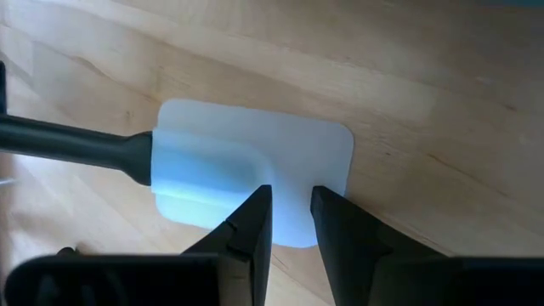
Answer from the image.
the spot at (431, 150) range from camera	7.4 centimeters
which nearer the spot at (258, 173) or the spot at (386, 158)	The spot at (386, 158)
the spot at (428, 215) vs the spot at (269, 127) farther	The spot at (269, 127)
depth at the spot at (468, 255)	7.5 centimeters
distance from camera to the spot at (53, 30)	16.5 centimeters
